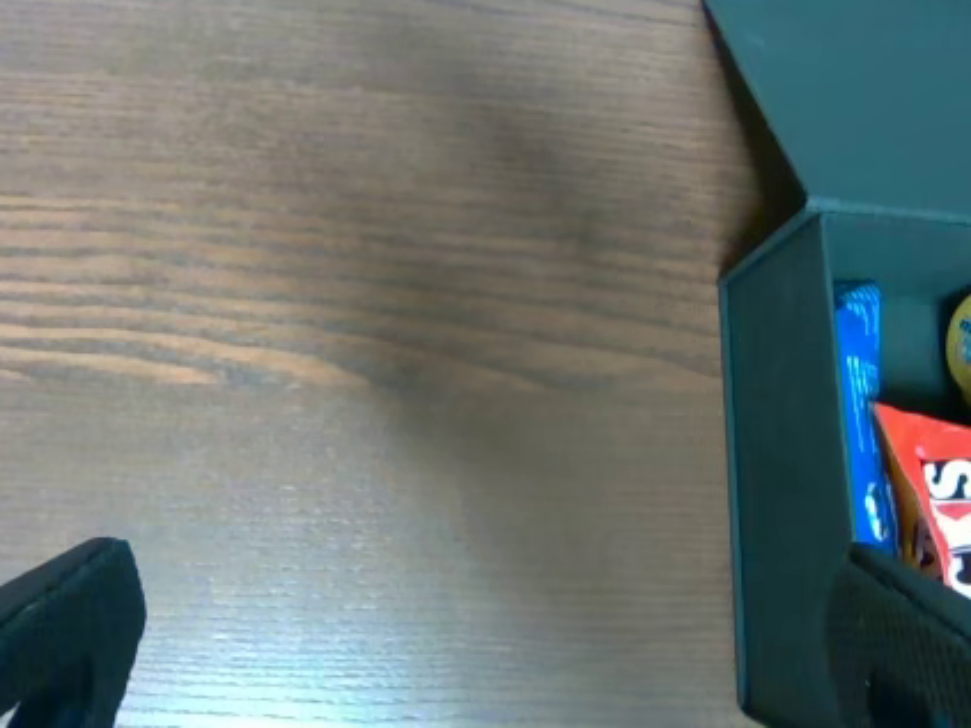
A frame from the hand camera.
Compared with the jaws, is the lid on the left or the right?
A: right
B: left
A

If the end effector travels 0.4 m straight along where it's pointed, does it stop short of the lid?
A: No
B: Yes
A

